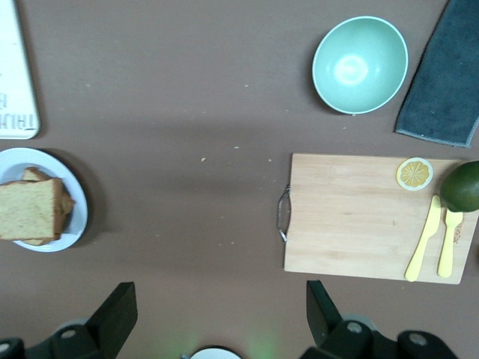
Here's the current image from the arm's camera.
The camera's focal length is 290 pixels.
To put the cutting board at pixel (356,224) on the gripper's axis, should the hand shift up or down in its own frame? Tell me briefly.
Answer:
It's down.
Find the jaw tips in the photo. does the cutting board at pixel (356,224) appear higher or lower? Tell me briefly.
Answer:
The cutting board at pixel (356,224) is higher in the photo.
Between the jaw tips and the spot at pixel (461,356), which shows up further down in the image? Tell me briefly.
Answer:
In the image, the spot at pixel (461,356) appears further down.
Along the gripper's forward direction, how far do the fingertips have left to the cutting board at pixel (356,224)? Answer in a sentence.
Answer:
The remaining forward travel before the fingers are even with the cutting board at pixel (356,224) is 0.358 m.
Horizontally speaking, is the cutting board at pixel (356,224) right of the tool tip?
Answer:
yep
